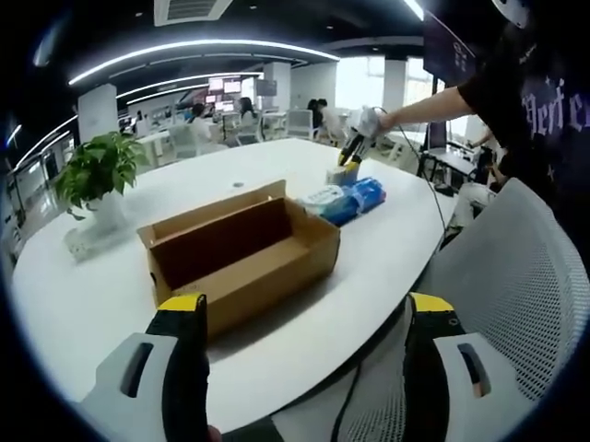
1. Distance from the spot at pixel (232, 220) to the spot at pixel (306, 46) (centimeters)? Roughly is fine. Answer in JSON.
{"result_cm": 588}
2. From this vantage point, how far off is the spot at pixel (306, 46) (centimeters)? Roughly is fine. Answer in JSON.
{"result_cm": 392}
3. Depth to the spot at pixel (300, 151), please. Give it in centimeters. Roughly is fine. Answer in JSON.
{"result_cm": 106}
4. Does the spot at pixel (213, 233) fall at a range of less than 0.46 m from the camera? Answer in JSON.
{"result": true}
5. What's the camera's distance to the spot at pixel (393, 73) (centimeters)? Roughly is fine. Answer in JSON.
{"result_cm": 379}
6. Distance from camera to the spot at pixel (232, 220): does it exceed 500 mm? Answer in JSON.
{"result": false}
